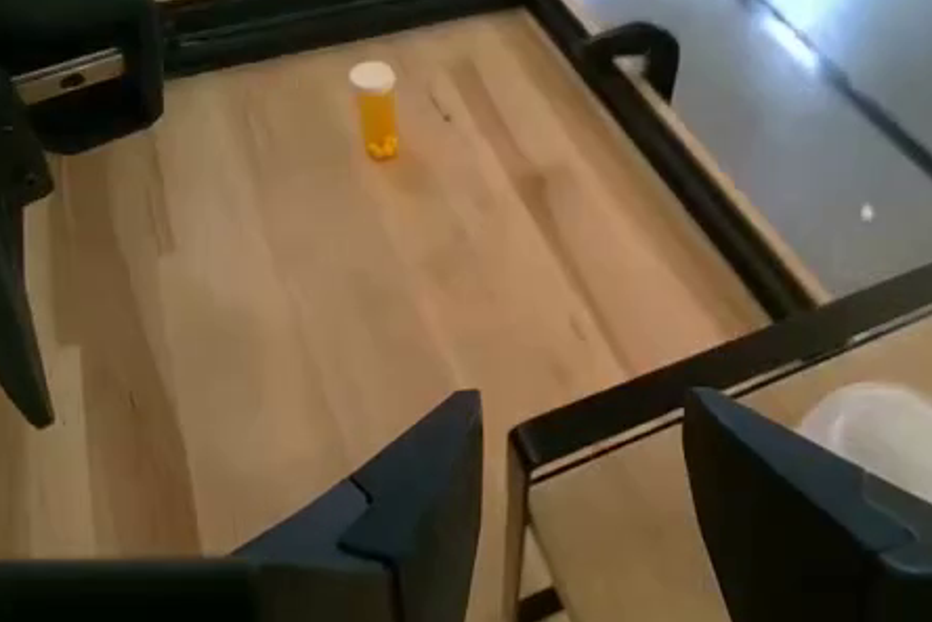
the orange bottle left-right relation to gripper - left
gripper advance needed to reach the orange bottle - 0.343 m
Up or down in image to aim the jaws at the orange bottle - up
